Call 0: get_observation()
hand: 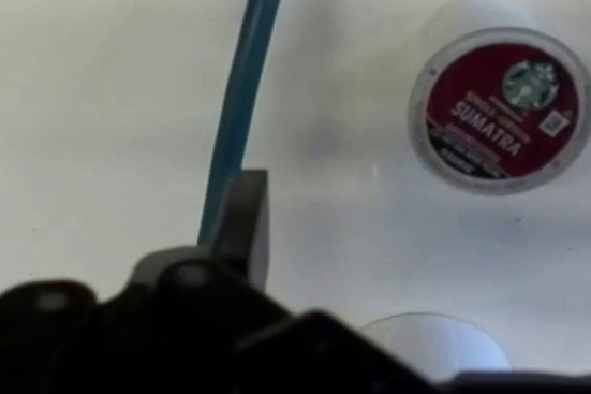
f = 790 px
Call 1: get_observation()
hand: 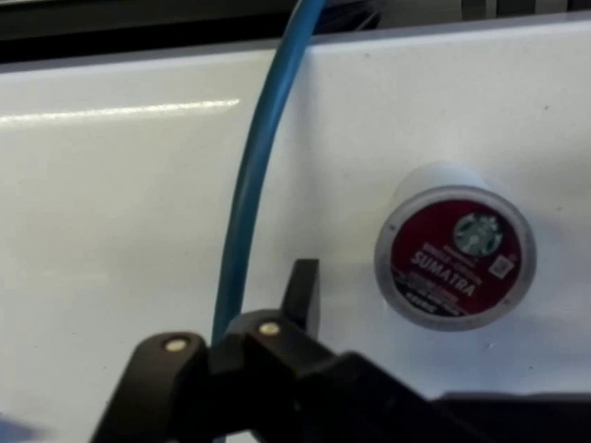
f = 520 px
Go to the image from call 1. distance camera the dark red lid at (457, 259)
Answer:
15.8 cm
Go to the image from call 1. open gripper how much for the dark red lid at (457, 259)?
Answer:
4.8 cm
